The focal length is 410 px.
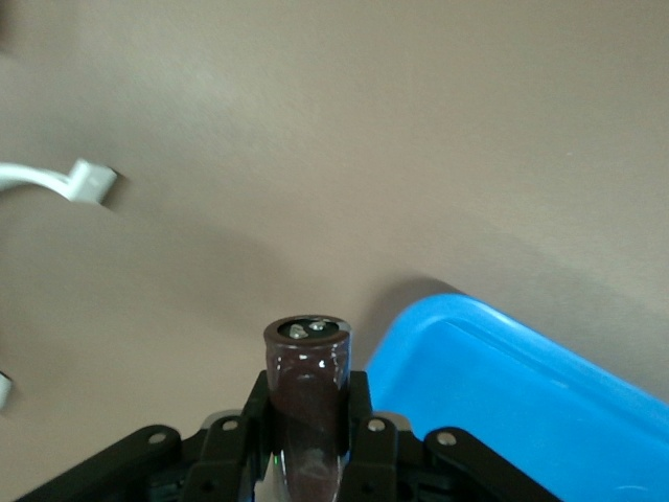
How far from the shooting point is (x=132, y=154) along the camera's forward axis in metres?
0.261

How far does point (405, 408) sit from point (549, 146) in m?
0.185

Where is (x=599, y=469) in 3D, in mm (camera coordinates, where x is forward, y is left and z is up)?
(257, -167, -137)

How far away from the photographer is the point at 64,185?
0.241m

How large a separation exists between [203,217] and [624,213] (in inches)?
10.19

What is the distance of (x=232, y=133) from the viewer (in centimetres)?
25.4

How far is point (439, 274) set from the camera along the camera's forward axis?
0.830 ft

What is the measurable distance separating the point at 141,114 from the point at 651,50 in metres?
0.306

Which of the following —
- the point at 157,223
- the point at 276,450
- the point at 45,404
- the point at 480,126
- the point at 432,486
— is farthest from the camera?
the point at 45,404

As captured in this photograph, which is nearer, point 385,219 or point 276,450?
point 276,450

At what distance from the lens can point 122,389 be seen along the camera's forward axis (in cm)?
28.2

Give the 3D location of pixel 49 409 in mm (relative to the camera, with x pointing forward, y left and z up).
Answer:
(289, 207, -111)

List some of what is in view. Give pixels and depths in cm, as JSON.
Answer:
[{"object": "dark capacitor", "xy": [309, 404], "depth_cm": 12.8}]

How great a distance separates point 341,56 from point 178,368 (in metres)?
0.229

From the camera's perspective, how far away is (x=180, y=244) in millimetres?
265

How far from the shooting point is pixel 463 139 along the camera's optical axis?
0.242 meters

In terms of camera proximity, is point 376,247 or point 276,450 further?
point 376,247

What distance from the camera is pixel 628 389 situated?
219 mm
